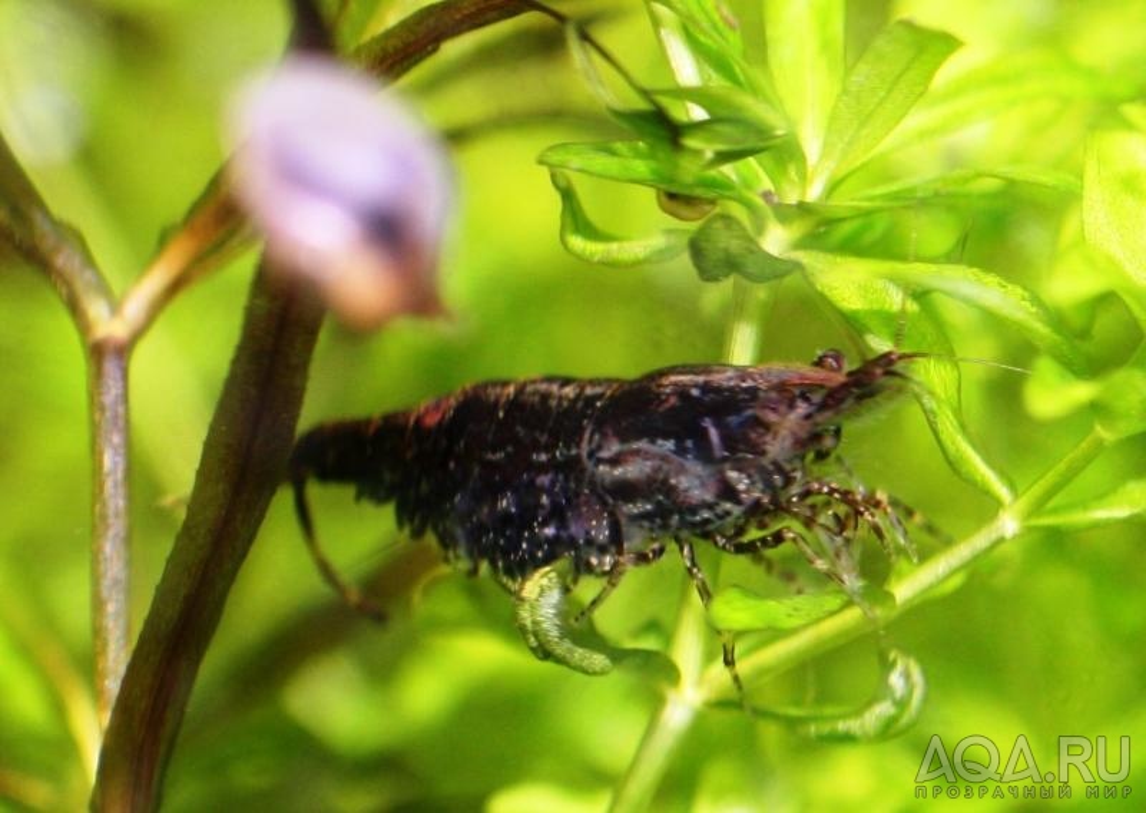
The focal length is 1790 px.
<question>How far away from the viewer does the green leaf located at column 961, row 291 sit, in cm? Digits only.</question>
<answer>6.0</answer>
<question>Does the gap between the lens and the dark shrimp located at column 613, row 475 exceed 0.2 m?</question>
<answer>no</answer>
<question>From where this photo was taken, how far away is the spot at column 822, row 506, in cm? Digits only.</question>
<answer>7.2</answer>
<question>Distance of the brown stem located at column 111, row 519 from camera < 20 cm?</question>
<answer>yes</answer>
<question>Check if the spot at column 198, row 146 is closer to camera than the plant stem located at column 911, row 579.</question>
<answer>no</answer>
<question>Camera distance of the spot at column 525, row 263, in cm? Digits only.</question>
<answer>10.4</answer>
